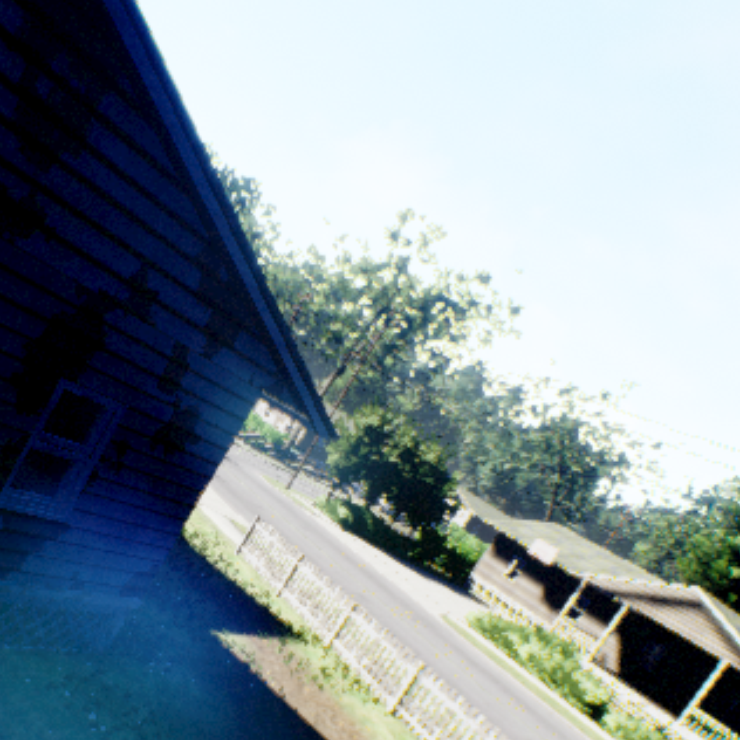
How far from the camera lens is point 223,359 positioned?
31.0ft

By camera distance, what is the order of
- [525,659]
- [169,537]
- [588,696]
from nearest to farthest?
1. [169,537]
2. [588,696]
3. [525,659]

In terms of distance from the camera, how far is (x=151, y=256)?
26.1 ft

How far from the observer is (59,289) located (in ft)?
23.6

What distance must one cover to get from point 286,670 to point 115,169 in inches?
401

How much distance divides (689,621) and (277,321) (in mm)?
33703

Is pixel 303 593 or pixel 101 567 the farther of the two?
pixel 303 593

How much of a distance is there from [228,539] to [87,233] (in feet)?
52.2

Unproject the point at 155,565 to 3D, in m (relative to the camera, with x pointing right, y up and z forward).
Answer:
(-2.98, -2.72, 9.92)

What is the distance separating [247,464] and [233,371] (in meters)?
36.9

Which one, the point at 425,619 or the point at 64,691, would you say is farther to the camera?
the point at 425,619

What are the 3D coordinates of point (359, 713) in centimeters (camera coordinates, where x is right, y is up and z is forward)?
(-15, -671, 1400)

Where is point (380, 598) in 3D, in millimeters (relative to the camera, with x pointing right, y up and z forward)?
(411, -8604, 27751)

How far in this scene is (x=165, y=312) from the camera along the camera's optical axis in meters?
8.39

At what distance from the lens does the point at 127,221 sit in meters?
7.58

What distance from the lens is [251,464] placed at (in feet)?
155

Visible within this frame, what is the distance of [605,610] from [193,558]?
3309 centimetres

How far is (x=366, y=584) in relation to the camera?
94.8 ft

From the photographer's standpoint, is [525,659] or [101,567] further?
[525,659]

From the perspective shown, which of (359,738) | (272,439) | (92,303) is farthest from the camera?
(272,439)

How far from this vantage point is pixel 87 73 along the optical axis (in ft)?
22.1

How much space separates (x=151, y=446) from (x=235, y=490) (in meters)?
24.2

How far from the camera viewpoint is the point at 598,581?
39.9m
